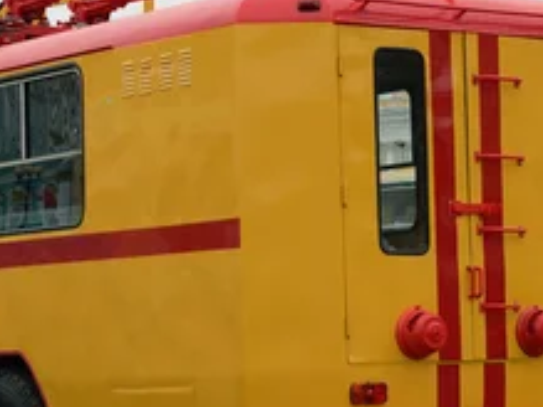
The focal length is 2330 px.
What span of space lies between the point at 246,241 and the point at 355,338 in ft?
2.43

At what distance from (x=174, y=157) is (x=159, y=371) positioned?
108 centimetres

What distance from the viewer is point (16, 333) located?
12914mm

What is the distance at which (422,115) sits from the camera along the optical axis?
11870 millimetres

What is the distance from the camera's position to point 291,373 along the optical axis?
11.2m

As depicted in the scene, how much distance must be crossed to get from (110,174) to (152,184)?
0.40m

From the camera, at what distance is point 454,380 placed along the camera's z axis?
11.8 metres

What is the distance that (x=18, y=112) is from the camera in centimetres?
1304

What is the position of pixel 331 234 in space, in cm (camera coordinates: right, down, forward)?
(29, 15, 1142)

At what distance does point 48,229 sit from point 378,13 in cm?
231

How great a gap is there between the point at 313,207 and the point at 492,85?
1.38 metres

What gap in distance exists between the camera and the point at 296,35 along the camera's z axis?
11439 millimetres

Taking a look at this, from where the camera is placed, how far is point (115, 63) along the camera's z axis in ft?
40.2

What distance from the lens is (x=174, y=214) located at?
462 inches

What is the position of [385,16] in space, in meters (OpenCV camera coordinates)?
(0.57, -0.94, 11.73)

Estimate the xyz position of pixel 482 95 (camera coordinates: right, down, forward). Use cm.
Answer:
(109, -56, 1213)

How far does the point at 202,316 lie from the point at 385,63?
5.20 ft

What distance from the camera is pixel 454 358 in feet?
38.8
